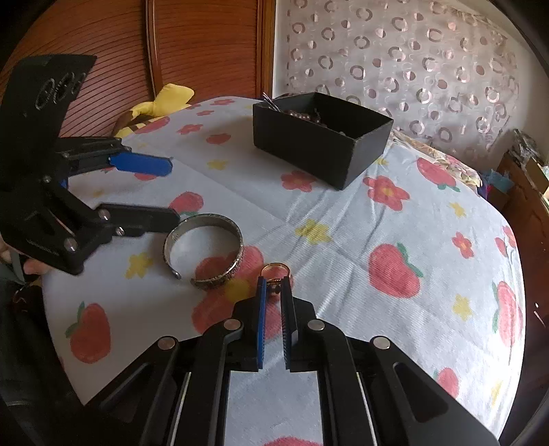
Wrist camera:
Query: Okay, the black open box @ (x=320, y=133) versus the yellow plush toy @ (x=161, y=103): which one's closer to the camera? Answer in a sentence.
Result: The nearer one is the black open box.
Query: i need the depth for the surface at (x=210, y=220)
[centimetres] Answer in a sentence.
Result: The depth is 16.2 cm.
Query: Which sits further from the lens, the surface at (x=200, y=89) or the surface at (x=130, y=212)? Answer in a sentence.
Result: The surface at (x=200, y=89) lies farther out.
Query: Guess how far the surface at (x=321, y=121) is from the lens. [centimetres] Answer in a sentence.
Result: The camera is 27.9 cm from the surface at (x=321, y=121).
